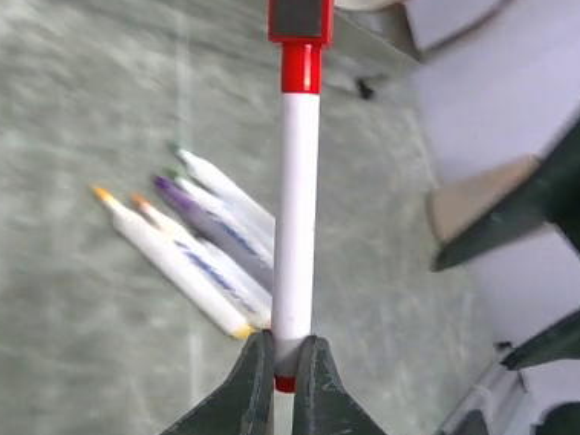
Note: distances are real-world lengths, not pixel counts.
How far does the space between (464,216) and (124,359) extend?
17.38 inches

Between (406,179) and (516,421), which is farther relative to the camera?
(516,421)

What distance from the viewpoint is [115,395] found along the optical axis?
25.7 centimetres

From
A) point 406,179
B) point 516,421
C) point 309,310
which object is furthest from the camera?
point 516,421

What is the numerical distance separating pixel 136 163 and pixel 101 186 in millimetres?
29

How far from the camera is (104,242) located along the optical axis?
0.28 m

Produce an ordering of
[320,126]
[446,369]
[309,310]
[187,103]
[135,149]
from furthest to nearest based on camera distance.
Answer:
[446,369] > [320,126] > [187,103] > [135,149] > [309,310]

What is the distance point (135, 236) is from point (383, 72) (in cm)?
33.3

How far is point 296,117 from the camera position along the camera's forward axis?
13.5cm

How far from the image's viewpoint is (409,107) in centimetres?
69.1

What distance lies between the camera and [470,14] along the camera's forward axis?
2.374ft

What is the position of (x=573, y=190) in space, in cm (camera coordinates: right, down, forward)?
(11.1, -1.1, 23.2)

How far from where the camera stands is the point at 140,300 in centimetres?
28.6

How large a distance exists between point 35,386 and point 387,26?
0.45 metres

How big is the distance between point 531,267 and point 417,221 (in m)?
0.21

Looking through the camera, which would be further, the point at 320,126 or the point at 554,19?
the point at 554,19

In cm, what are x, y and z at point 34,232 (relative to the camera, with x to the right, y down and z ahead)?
(-10.6, 0.6, 25.4)

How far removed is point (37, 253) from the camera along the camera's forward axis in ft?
0.83

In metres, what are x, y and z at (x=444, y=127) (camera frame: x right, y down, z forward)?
(0.193, -0.111, 0.752)

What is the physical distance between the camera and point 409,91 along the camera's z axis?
709 mm

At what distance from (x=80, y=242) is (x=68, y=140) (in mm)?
50

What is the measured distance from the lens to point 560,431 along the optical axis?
0.42m

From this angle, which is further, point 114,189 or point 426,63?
point 426,63
